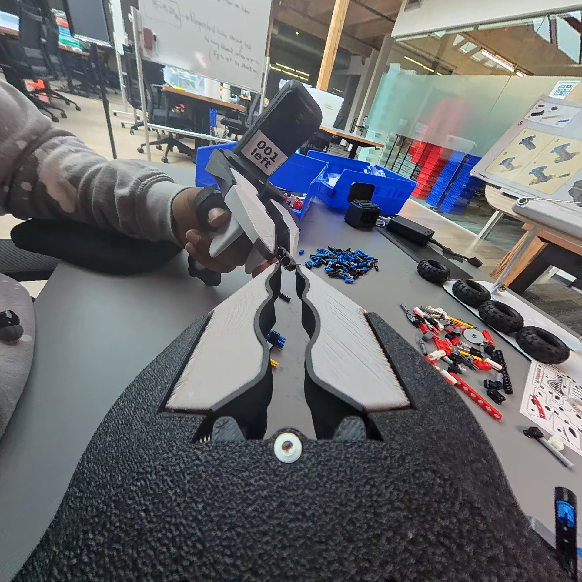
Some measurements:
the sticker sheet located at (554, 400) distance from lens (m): 0.3
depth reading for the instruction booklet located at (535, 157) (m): 0.4
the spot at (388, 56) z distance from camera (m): 5.0
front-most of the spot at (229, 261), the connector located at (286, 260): connector located at (286, 260)
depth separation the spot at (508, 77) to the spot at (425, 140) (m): 1.1
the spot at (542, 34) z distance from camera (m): 3.0
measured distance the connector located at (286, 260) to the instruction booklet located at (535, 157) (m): 0.5
